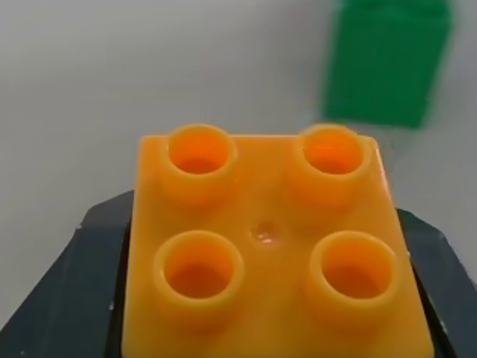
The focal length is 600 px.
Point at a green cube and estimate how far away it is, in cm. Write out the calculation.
Location: (393, 18)
Edge pixels: (334, 30), (444, 46)
Size in pixels = sqrt((444 - 334)^2 + (46 - 30)^2) = 111 px
Real size: about 3.0 cm
Depth = focal length * real size / size in pixels = 600 * 3.0 / 111 = 16.2 cm
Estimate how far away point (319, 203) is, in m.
0.073
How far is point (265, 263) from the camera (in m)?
0.068
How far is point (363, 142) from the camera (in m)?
0.074
